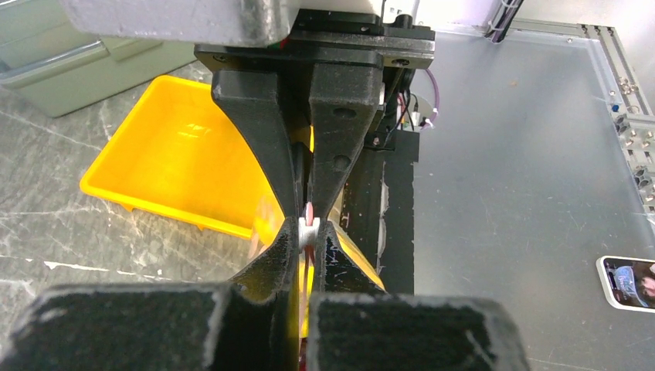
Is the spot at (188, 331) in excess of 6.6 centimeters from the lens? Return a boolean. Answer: false
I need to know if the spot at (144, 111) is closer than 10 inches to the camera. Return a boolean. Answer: false
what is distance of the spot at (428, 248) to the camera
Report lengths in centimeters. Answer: 51.3 centimeters
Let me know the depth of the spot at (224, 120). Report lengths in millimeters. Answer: 625 millimeters
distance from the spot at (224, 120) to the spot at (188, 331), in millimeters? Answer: 635 millimeters
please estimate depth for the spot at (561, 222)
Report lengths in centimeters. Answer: 53.9 centimeters
